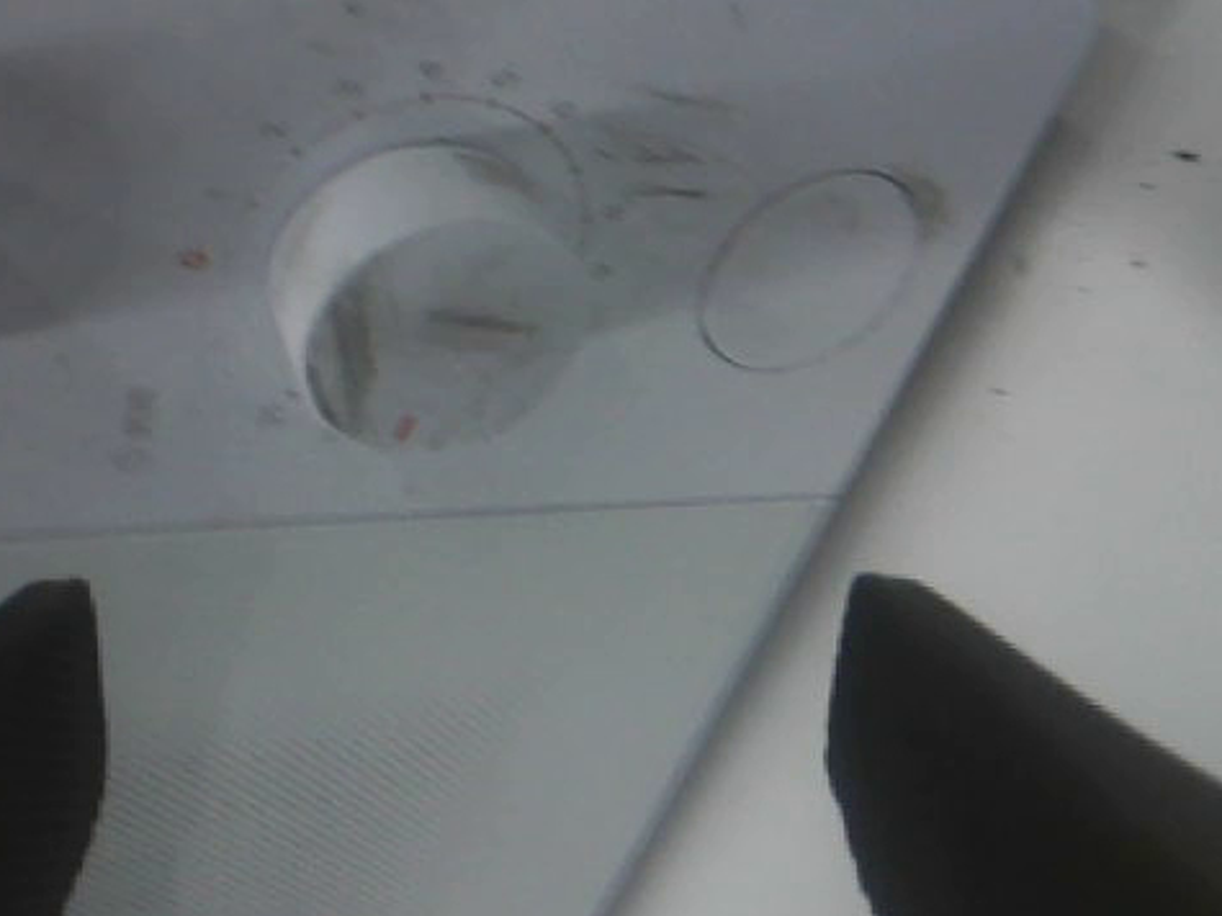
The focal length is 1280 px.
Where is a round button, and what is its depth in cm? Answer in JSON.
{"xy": [811, 271], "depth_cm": 19.0}
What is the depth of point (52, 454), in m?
0.168
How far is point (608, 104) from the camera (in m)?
0.162
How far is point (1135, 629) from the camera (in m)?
0.192
